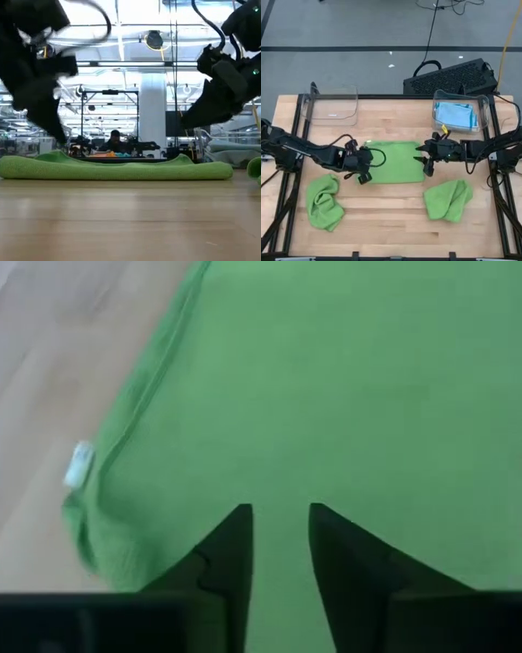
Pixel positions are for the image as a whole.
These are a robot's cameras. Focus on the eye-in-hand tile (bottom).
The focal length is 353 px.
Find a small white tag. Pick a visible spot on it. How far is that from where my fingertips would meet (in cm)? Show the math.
Where the fingertips would meet: pixel (282, 521), depth ~ 11.0 cm
Small white tag: pixel (77, 465), depth ~ 18.4 cm
Forward = object depth - fingertip depth = 18.4 - 11.0 = 7.4 cm
Right of the fingertips ~ -10.0 cm
Down from the fingertips ~ -1.6 cm
Distance = sqrt(forward**2 + right**2 + down**2) = sqrt(7.4**2 + (-10.0)**2 + (-1.6)**2) = 12.5 cm
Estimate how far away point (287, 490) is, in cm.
16.5
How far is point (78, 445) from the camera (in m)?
0.19
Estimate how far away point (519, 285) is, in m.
0.17
